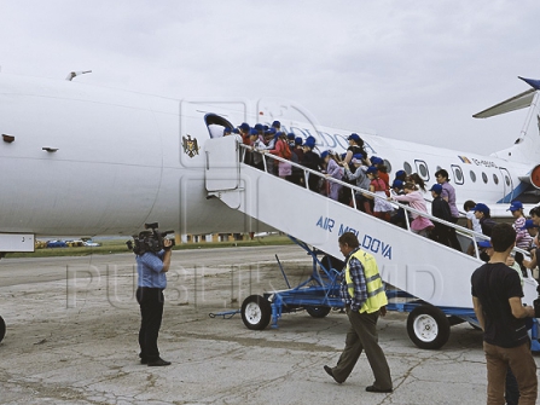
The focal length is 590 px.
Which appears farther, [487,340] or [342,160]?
[342,160]

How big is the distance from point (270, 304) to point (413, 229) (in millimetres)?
2710

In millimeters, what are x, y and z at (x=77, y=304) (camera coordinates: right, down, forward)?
(-4777, 2524, 14629)

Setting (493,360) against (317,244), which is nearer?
(493,360)

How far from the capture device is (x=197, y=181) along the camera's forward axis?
32.2 ft

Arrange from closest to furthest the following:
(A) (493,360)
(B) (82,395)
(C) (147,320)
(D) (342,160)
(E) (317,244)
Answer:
(A) (493,360) → (B) (82,395) → (C) (147,320) → (E) (317,244) → (D) (342,160)

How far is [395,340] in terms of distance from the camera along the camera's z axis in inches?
349

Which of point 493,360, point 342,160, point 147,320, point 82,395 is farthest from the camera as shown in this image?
point 342,160

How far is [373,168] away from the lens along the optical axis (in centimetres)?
970

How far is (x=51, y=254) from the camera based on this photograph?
162 feet

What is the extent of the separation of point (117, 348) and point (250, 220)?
3482mm

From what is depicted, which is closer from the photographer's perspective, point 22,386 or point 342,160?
point 22,386

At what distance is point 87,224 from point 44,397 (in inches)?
134

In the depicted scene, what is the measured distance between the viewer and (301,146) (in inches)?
414

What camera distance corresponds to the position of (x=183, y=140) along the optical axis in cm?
958

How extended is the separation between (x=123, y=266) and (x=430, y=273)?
23.0 meters

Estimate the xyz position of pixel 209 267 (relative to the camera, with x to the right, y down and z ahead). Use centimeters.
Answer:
(-274, 295, 2676)

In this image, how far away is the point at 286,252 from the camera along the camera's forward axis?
148 ft

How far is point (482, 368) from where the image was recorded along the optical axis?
270 inches

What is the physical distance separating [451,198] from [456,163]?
26.8 ft

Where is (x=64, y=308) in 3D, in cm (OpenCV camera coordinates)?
(-477, 247, 1365)

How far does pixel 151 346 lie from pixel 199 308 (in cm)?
606

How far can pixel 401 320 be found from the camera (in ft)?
35.4
